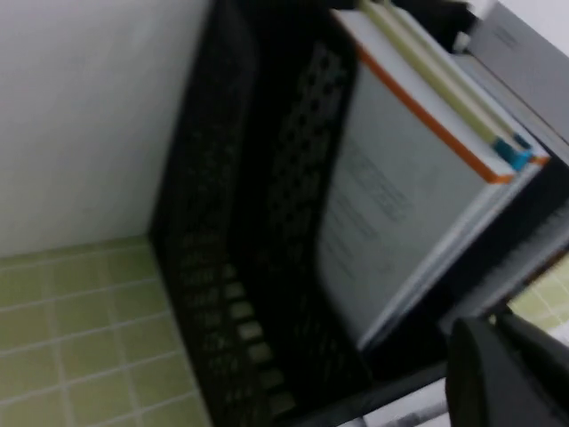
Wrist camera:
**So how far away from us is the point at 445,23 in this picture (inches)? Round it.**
19 in

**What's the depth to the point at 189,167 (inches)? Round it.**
17 in

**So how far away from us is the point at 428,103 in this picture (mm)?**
320 mm

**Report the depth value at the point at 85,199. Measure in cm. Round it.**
48 cm

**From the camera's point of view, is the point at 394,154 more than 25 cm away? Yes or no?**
yes

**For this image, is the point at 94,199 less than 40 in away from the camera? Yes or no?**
yes

